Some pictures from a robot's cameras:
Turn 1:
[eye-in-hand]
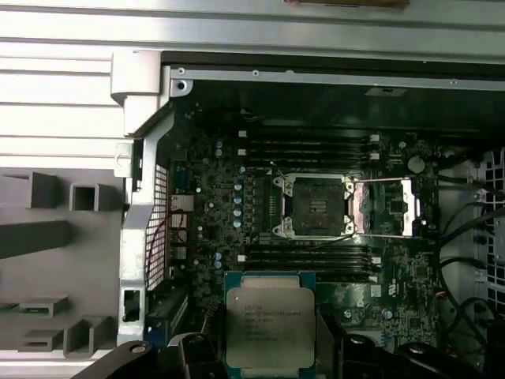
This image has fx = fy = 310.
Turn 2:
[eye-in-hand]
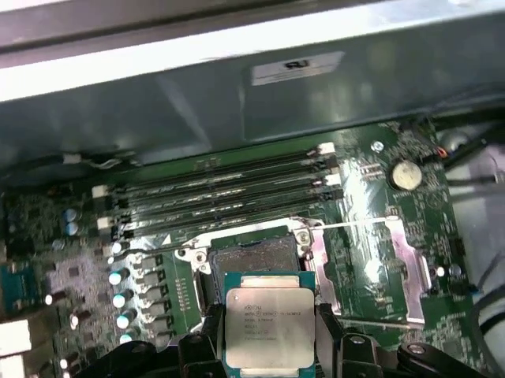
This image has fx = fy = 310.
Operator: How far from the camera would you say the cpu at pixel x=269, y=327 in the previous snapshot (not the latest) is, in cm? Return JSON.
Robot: {"result_cm": 14.9}
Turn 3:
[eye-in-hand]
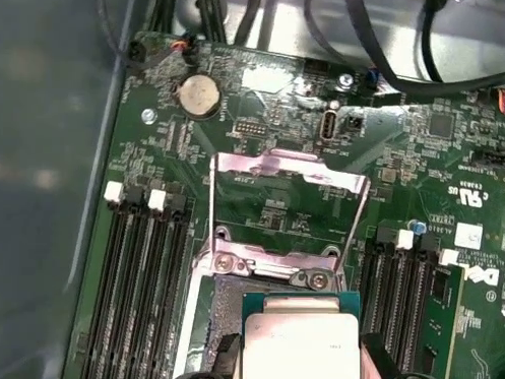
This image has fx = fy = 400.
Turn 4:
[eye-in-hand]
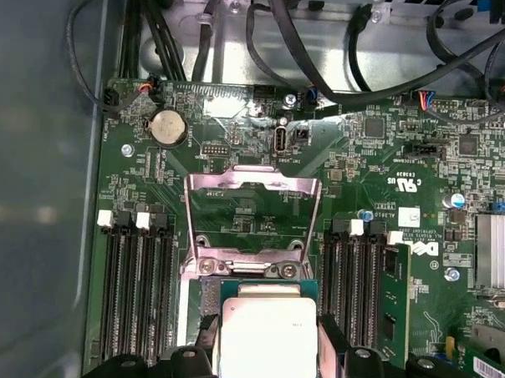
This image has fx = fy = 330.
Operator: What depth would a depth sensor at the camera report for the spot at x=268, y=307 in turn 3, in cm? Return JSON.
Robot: {"result_cm": 15.3}
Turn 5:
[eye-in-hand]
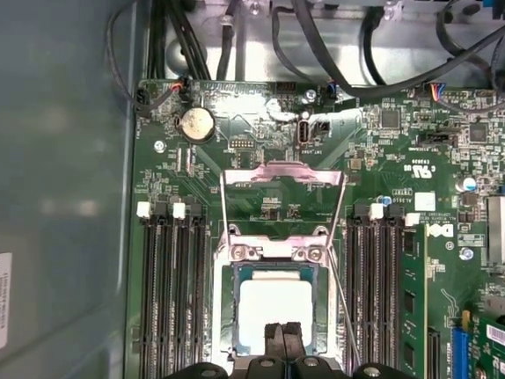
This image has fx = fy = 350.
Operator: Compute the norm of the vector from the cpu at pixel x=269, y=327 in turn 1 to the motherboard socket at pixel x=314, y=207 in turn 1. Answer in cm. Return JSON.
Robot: {"result_cm": 22.1}
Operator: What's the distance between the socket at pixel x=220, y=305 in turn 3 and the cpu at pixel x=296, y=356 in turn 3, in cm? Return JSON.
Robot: {"result_cm": 5.9}
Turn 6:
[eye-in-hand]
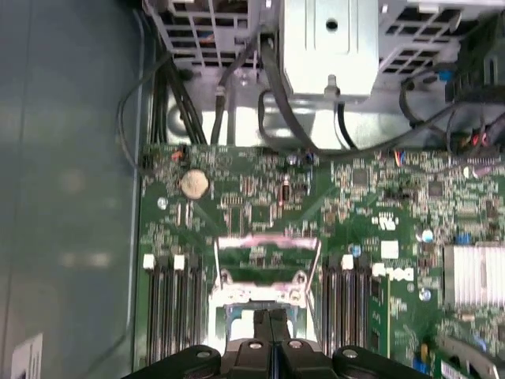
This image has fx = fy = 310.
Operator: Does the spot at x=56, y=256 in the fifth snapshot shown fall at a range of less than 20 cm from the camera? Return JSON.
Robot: {"result": true}
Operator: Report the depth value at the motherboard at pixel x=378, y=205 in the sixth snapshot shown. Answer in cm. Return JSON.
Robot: {"result_cm": 23.4}
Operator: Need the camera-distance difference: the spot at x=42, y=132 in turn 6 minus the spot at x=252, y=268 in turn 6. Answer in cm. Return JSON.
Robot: {"result_cm": -10.7}
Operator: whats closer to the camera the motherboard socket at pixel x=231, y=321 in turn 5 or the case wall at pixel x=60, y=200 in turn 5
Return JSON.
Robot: {"result": "case wall"}
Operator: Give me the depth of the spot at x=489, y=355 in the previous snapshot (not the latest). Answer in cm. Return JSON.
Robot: {"result_cm": 18.3}
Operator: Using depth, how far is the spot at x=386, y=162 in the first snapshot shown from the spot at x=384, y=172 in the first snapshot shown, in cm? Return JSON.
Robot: {"result_cm": 1.2}
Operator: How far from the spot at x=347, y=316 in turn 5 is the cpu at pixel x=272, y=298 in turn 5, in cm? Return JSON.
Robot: {"result_cm": 4.9}
